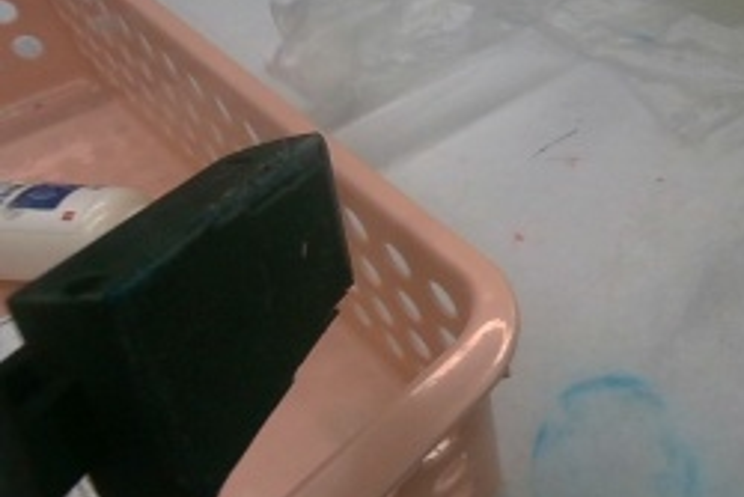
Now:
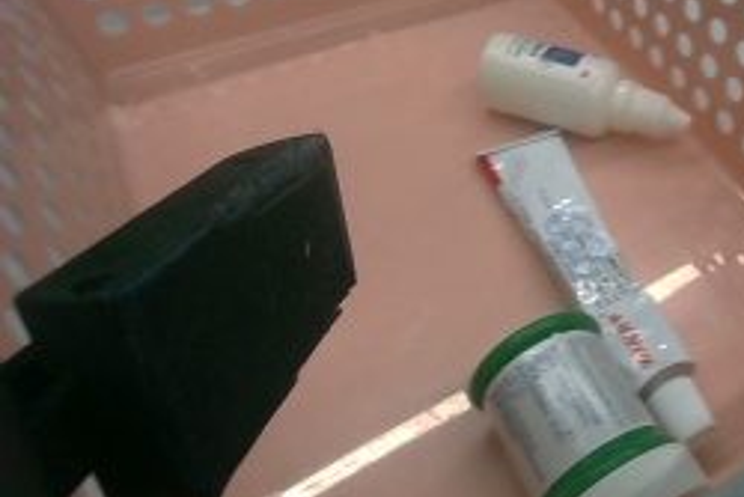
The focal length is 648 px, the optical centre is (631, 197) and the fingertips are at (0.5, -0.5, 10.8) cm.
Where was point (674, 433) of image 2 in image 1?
out of view
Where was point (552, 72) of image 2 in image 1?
[21, 222]
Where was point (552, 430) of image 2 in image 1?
out of view
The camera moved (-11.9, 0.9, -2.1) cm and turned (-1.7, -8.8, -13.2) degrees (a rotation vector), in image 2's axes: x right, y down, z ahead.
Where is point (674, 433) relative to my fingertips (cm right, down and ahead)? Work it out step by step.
Match in image 1: out of view, so can't triangulate
Estimated depth ≈ 17.8 cm
Right of the camera = (x − centre x) × depth / focal length = (674 − 631) × 17.8 / 648 = 1.2 cm
Down from the camera = (y − centre y) × depth / focal length = (433 − 197) × 17.8 / 648 = 6.5 cm
Offset = (right, down, depth) − fingertips = (1.2, 6.5, 17.8) − (0.5, -0.5, 10.8) = (0.7, 7.0, 7.0) cm
Between the fingers? no
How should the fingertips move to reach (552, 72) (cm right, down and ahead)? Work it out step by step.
Match in image 1: (21, 222)
Lens distortion: small
Corrected for the turn = (21, 222) rotated by (1.7, 8.8, 13.2) degrees = (195, 88)
Shift in x = 195 − 552 = -357 px
Pixels from centre = 195 − 631 = -436 px
Depth = (focal length × move right − pixels from centre × move ahead) / shift = (648 × (-11.9) − (-436) × (-2.1)) / (-357) = (-7711.2 − 915.6) / (-357) = -8626.8 / (-357) = 24.2 cm
Right of the camera = (x − centre x) × depth / focal length = (552 − 631) × 24.2 / 648 = -3.0 cm
Down from the camera = (y − centre y) × depth / focal length = (72 − 197) × 24.2 / 648 = -4.7 cm
Offset = (right, down, depth) − fingertips = (-3.0, -4.7, 24.2) − (0.5, -0.5, 10.8) = (-3.5, -4.2, 13.4) cm
Between the fingers? no
